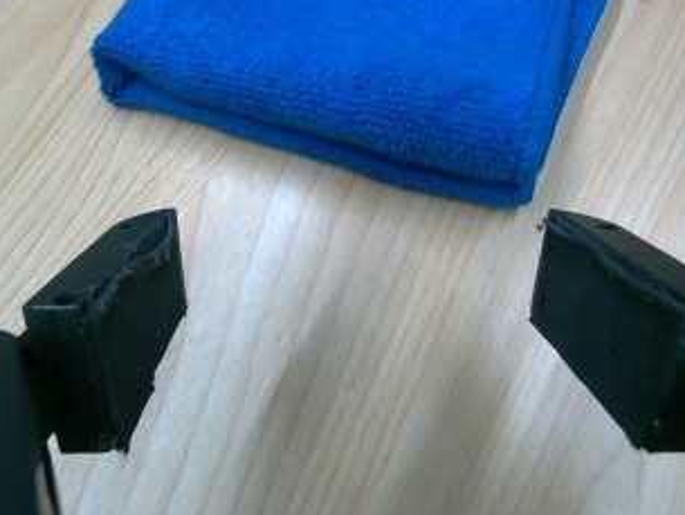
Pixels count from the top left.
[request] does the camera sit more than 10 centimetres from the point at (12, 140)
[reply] Yep
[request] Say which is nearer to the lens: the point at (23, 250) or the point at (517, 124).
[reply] The point at (517, 124)
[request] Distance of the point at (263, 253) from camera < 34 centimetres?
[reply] Yep
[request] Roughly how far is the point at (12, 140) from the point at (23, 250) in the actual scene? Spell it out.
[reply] Five centimetres
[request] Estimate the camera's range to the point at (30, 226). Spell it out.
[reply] Fifteen centimetres
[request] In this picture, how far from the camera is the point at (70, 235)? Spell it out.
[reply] Fifteen centimetres
